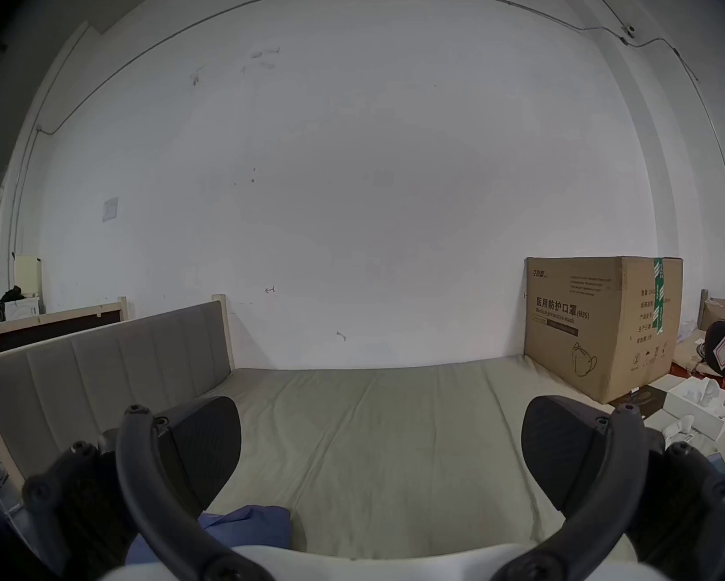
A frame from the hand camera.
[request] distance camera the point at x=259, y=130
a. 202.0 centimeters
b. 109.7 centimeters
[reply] b
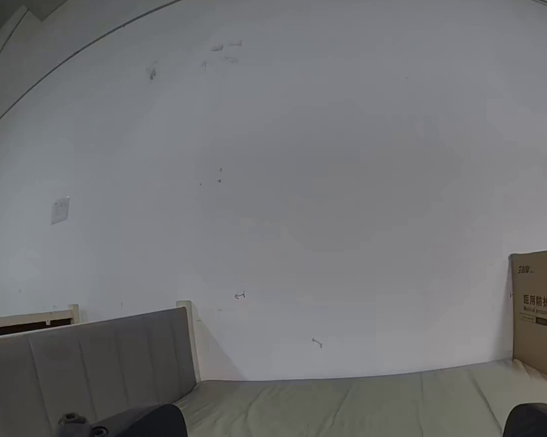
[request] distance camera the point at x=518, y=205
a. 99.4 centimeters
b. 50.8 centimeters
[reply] a
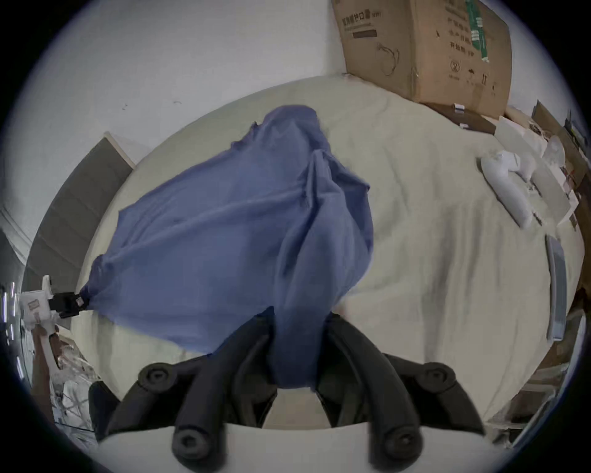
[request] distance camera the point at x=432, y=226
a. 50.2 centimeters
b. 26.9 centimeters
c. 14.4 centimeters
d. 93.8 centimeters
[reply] c
